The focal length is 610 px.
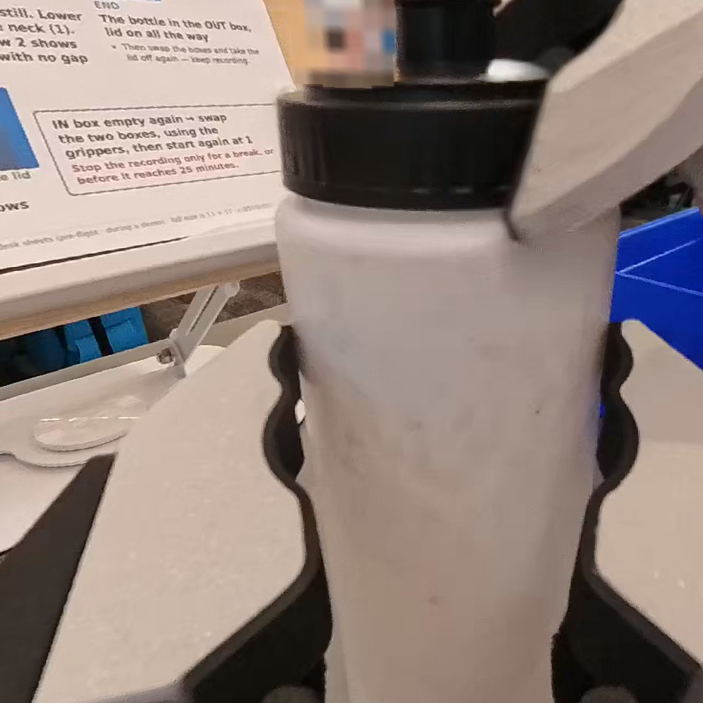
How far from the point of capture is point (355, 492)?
0.418 feet

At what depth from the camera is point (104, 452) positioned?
15.06 inches

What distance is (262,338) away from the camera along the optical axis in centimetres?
12.2

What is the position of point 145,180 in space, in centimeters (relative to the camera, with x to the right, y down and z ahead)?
(-9.2, -8.0, 31.4)

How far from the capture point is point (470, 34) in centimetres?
10.6

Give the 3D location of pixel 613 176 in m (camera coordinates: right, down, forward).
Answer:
(0.040, -0.026, 0.086)

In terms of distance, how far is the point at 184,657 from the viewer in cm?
6.6

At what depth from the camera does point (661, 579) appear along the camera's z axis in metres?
0.065

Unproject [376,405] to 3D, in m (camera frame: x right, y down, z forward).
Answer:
(0.006, 0.010, 0.115)

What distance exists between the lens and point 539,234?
0.092 m

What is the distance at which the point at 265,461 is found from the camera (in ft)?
0.300

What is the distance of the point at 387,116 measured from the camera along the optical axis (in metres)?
0.095
